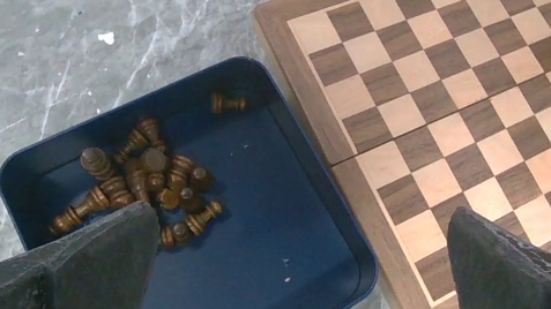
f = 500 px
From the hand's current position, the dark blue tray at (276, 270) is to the left.
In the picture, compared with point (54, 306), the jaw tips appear higher.
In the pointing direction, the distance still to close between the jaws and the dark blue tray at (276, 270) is 0.083 m.
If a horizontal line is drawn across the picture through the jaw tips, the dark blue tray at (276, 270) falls below it.
